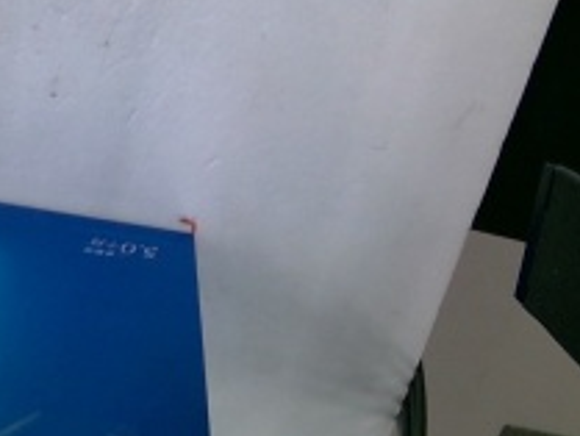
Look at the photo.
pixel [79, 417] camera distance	174 mm
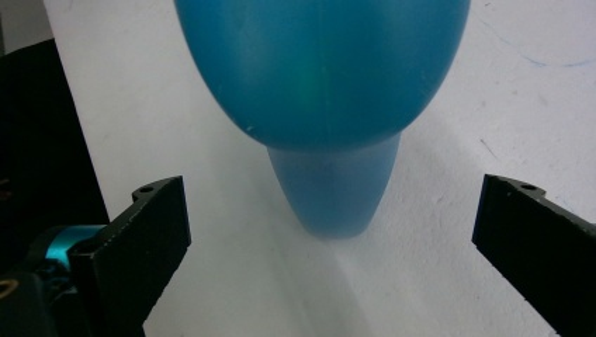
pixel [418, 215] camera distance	179 mm
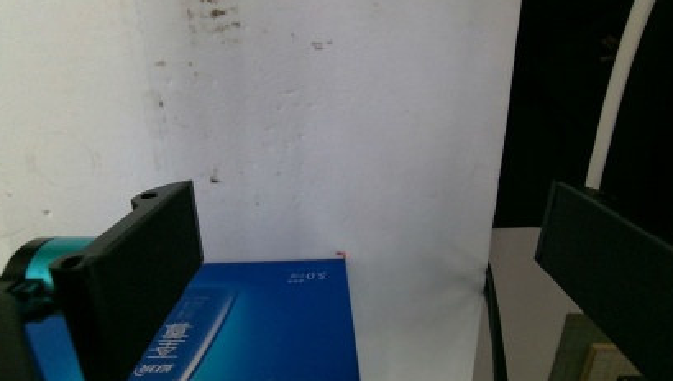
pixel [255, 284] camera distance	303 mm
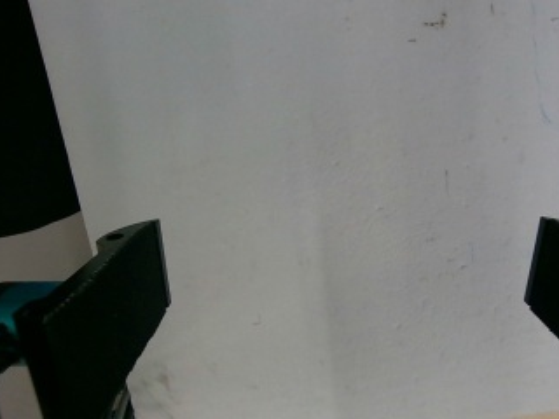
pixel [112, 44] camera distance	235 mm
